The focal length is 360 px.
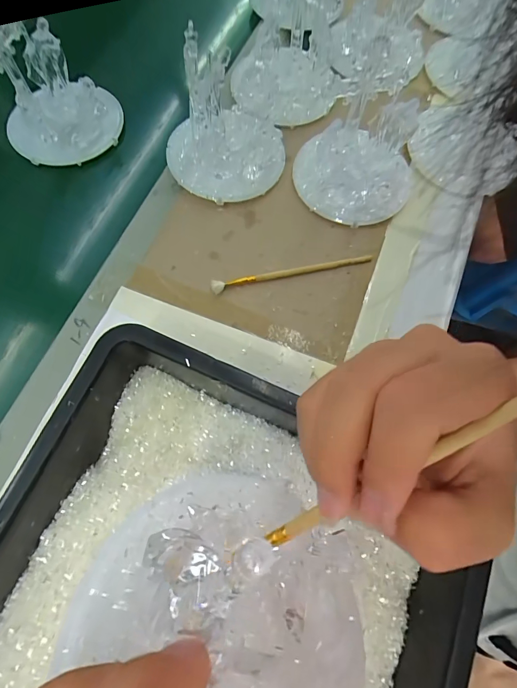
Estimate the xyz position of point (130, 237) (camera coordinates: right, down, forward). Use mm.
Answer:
(-131, -110, 368)

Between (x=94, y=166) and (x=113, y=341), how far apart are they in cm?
31.3

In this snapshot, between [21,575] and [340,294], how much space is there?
0.338 m

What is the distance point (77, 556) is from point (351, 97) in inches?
17.47

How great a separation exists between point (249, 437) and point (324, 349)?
0.115 meters

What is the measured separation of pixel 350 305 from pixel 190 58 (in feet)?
0.846

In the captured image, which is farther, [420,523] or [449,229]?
[449,229]

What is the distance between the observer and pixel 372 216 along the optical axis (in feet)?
1.247

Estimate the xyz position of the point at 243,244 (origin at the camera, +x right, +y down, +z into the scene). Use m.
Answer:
(-0.016, -0.104, 0.371)

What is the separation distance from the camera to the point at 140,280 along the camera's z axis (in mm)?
357

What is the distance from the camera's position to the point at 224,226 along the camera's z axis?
38.0cm

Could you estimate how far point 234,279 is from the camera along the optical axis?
358 mm

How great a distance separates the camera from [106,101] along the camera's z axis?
0.430 meters

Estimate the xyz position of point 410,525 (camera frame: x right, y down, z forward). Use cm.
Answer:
(5.1, 6.1, 12.1)

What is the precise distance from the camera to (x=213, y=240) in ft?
1.232

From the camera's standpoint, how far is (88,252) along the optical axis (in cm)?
40.5

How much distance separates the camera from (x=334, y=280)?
0.364 m

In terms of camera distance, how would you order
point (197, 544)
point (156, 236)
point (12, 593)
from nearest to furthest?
point (197, 544) → point (12, 593) → point (156, 236)

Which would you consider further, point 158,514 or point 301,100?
point 301,100

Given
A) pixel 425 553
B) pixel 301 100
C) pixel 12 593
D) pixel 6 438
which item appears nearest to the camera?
pixel 425 553

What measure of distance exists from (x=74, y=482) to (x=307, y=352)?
21.9 cm

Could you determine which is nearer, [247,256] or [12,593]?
[12,593]

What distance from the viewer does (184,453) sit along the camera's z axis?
0.929 ft
